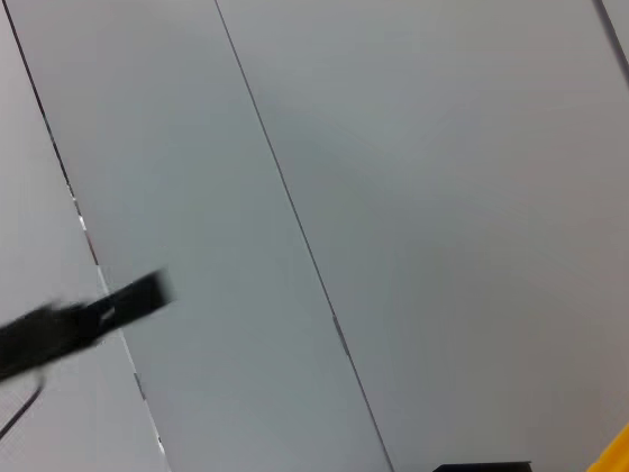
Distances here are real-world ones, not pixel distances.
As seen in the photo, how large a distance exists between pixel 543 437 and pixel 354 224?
0.284 meters

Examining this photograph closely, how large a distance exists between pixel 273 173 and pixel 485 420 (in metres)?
0.362

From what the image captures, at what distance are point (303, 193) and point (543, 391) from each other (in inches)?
13.03

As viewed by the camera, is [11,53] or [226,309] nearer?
[226,309]

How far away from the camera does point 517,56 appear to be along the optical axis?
604 mm

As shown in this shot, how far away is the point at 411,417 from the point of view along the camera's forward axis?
29.19 inches

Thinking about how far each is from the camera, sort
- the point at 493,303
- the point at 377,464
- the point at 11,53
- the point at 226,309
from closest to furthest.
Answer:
the point at 493,303
the point at 377,464
the point at 226,309
the point at 11,53

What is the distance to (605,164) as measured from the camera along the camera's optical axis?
574 mm

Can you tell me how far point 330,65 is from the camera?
73.1 cm

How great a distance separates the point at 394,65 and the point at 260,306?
349 millimetres

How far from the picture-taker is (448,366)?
0.700 metres

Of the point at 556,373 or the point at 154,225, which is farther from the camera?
the point at 154,225

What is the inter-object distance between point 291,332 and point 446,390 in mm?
212

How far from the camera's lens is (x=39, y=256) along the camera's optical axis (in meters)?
0.991

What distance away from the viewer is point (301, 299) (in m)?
0.815

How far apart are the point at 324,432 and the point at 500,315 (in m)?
0.289

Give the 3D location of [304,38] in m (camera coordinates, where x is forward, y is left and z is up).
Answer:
(0.747, 0.010, 0.216)

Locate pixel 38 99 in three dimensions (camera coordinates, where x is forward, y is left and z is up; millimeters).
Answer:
(1066, 427, 212)

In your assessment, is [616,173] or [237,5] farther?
[237,5]

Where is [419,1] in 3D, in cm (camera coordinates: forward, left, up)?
(65.4, -10.1, 22.5)

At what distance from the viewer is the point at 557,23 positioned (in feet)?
1.898

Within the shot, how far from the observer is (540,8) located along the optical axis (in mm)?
585

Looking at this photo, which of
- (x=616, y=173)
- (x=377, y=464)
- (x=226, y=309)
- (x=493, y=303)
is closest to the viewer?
(x=616, y=173)
